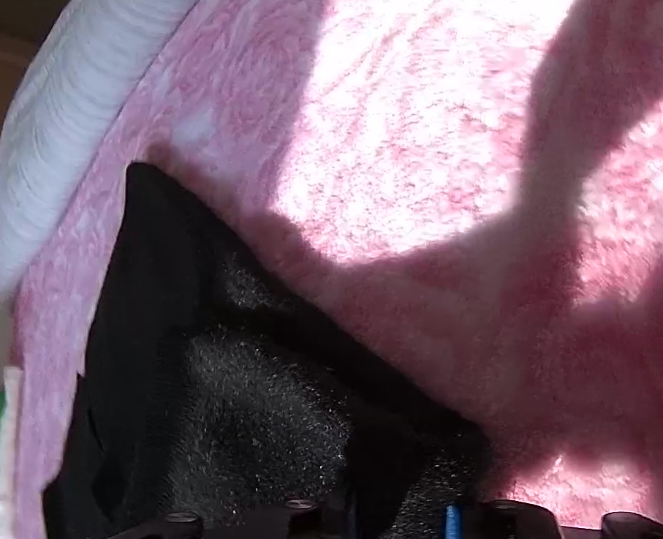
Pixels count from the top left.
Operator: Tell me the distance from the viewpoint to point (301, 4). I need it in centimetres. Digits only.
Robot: 29.6
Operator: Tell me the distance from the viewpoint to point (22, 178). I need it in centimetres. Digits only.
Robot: 76.3
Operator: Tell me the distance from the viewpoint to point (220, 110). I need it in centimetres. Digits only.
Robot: 35.2
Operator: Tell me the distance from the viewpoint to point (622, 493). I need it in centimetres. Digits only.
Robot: 11.4
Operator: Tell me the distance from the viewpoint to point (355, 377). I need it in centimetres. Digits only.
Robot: 17.6
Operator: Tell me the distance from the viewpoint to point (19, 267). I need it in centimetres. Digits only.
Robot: 98.4
